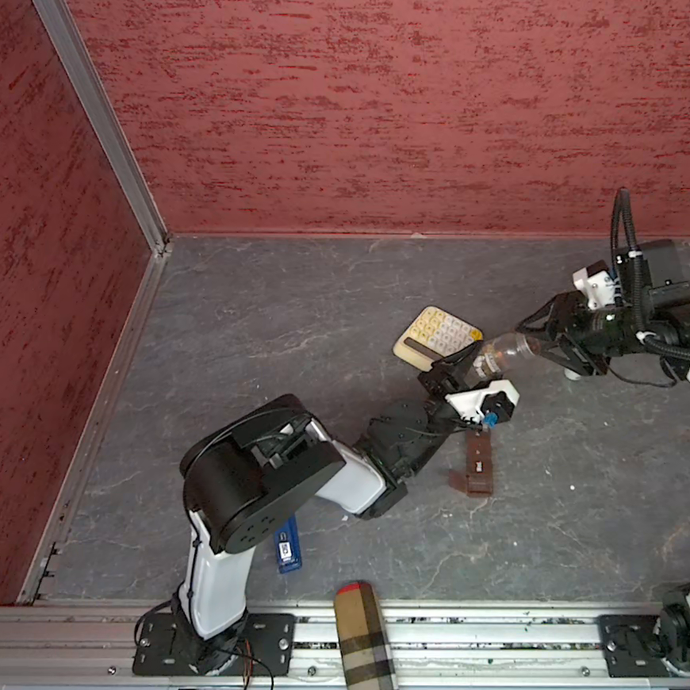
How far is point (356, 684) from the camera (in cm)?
70.7
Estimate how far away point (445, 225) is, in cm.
125.2
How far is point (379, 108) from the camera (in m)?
1.019
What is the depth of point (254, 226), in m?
1.258
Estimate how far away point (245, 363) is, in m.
1.046
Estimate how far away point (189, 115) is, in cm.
104.1
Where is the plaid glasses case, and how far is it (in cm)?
(366, 649), 72.6 cm
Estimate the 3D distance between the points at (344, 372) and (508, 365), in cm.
34.9
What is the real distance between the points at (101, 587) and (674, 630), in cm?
75.9
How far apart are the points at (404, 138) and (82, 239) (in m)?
0.599
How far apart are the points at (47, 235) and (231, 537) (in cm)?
65.8
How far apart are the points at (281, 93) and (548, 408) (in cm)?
71.4
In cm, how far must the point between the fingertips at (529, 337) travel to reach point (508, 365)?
4.8
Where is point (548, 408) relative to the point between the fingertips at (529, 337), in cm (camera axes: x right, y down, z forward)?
7.2, 13.7, 18.6
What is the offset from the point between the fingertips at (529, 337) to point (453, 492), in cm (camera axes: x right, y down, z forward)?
-9.9, 24.7, 8.8
